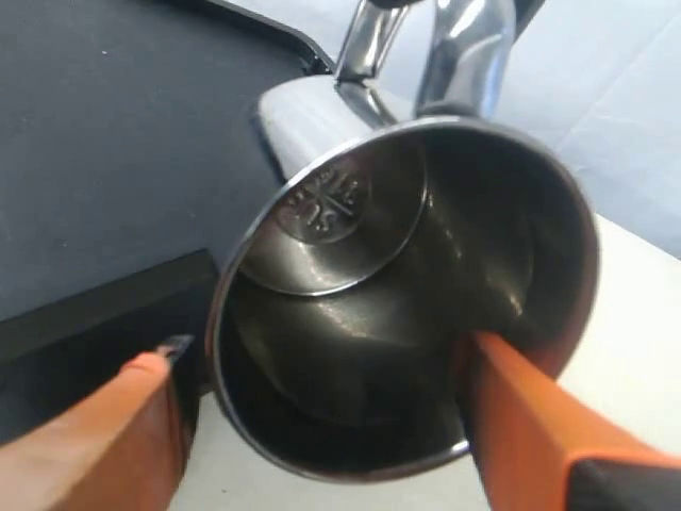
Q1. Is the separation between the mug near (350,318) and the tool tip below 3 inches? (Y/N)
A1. Y

